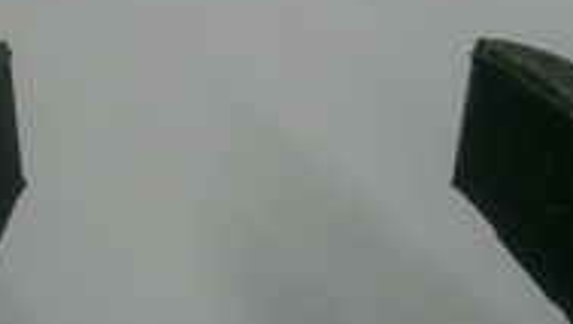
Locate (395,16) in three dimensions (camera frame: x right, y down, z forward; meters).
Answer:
(0.035, -0.047, 0.217)

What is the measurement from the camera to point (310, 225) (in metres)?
0.180

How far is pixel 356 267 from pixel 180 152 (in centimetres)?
6.1

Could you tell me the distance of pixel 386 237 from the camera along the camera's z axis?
0.581 feet

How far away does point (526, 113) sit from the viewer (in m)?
0.090

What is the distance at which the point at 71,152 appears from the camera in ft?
0.655

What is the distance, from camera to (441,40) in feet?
0.687

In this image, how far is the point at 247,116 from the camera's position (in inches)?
7.90

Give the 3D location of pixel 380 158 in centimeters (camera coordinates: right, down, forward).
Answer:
(2.5, -0.1, 18.9)

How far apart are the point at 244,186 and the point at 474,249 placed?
0.202 ft

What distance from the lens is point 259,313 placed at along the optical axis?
0.169 meters

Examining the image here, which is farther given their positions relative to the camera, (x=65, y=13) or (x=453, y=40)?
(x=65, y=13)

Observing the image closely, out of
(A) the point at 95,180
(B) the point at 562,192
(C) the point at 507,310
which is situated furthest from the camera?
(A) the point at 95,180

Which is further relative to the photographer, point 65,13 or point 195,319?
point 65,13

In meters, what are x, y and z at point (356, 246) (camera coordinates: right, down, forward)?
(0.017, 0.021, 0.176)

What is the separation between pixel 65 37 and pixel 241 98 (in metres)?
0.073

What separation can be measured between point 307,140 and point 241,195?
0.026 metres

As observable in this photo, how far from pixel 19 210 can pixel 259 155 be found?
0.073 m

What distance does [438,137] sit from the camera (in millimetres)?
191

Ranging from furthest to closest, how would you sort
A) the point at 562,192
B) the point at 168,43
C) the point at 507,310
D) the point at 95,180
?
the point at 168,43 → the point at 95,180 → the point at 507,310 → the point at 562,192

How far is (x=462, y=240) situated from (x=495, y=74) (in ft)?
0.287

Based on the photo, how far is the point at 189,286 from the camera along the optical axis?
17.4 centimetres

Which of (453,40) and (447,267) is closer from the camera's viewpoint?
(447,267)
